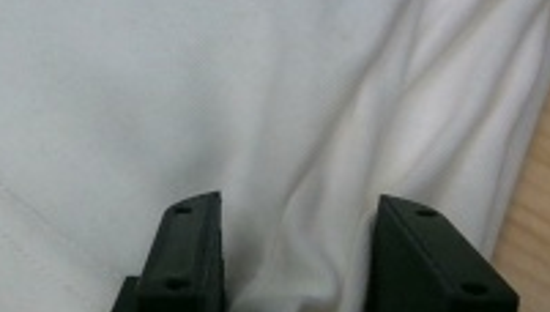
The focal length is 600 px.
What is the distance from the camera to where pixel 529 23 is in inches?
5.27

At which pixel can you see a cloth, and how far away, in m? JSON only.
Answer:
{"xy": [184, 69], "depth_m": 0.129}

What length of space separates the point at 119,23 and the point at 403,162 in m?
0.08

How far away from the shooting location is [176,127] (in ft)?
0.39

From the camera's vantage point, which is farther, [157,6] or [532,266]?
[157,6]

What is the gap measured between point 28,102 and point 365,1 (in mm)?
77

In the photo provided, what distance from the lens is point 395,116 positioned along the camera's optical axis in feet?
0.38

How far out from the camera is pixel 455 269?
7.4cm

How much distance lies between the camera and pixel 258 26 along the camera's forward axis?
0.14 metres

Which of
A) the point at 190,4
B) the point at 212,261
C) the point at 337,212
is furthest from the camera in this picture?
the point at 190,4

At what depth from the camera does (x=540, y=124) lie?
127 mm

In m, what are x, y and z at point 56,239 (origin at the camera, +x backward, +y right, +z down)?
(-0.101, -0.038, 0.015)

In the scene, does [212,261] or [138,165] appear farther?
[138,165]

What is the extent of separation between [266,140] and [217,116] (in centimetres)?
1.3

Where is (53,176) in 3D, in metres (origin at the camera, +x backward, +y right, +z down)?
(-0.111, -0.042, 0.004)

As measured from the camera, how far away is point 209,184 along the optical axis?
4.24 inches

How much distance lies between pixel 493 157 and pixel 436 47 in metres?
0.03

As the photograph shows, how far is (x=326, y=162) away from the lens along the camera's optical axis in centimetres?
10.9
